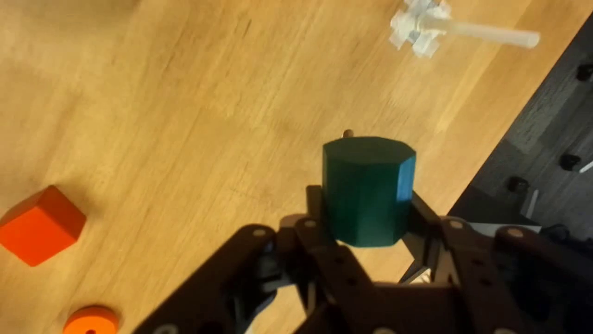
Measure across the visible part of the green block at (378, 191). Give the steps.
True span ≈ 3.7 cm
Endpoints: (323, 190), (412, 193)
Apparent span = √((412 − 323)² + (193 − 190)²) = 89 px
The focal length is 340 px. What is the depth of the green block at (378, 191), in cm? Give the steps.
Distance = focal length × true span / apparent span = 340 × 3.7 / 89 = 14.1 cm
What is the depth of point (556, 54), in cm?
30.8
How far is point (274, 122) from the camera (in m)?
0.253
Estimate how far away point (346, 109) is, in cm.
26.6
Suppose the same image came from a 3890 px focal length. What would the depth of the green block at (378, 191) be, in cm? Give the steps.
Distance = focal length × true span / apparent span = 3890 × 3.7 / 89 = 161.7 cm
